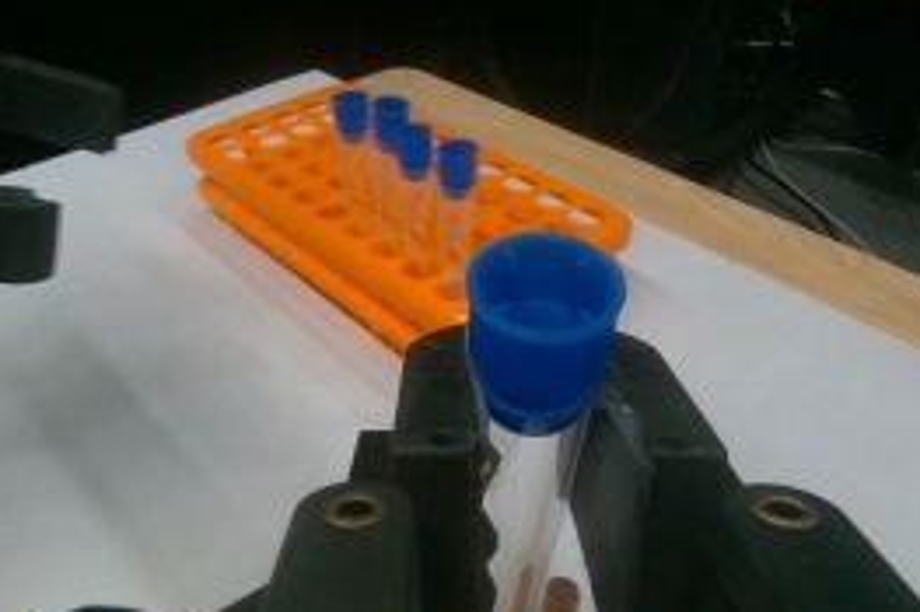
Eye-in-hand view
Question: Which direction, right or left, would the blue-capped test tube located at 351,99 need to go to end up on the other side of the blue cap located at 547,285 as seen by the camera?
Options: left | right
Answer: right

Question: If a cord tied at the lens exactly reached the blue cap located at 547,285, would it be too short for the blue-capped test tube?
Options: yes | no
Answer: yes

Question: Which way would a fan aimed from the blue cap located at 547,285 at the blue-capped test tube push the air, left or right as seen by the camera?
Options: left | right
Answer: left

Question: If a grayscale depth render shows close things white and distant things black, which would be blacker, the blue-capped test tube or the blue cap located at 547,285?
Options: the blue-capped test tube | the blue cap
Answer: the blue-capped test tube

